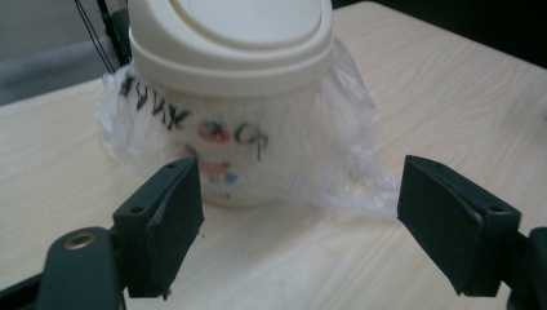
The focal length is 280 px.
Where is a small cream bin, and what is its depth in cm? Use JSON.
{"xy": [232, 97], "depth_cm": 15.6}
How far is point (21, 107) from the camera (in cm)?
32.5
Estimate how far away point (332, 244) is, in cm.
23.1
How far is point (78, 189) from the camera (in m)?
0.254
